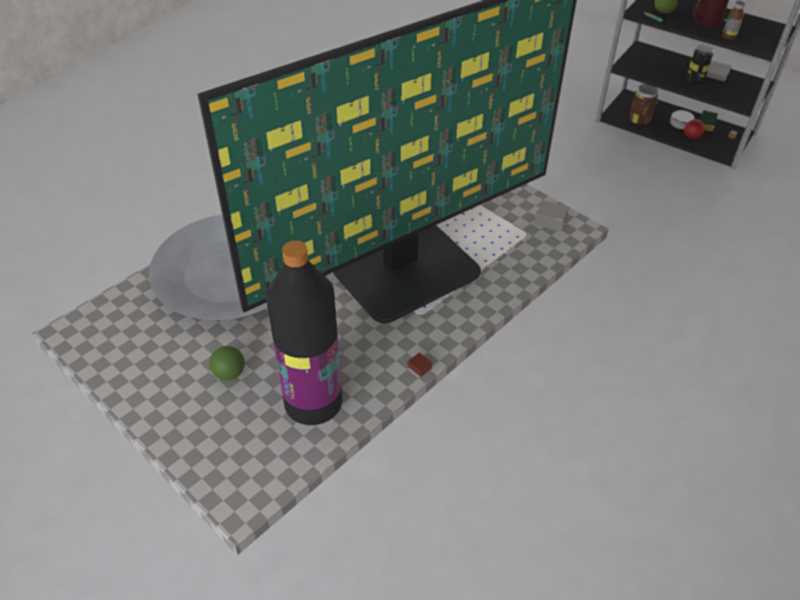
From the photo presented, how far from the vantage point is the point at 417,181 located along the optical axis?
4.030ft

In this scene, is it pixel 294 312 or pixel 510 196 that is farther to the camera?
pixel 510 196

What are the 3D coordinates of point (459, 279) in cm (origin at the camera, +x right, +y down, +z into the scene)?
(10.1, -3.5, 134.0)

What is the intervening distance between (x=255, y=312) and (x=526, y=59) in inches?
22.89

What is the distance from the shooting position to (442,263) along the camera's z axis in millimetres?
1367

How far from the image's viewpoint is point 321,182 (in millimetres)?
1110

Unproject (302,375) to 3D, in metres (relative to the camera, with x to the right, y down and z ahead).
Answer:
(-0.132, 0.102, 1.063)

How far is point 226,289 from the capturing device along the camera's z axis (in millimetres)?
1332

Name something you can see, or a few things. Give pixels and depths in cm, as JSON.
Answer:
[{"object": "monitor", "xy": [387, 149], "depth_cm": 114.6}, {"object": "ball", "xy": [227, 363], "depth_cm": 116.8}]

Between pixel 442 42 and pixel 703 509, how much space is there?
1.407m

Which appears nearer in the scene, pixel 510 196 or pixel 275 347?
pixel 275 347

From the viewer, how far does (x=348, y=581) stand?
1808mm

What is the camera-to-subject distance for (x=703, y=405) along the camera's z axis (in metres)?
2.156

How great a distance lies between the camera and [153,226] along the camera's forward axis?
8.673ft

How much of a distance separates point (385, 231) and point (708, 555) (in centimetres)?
119.8

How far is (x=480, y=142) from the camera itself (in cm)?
125.8

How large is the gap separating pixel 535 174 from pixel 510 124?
155 millimetres

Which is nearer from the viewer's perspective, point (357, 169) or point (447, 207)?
point (357, 169)
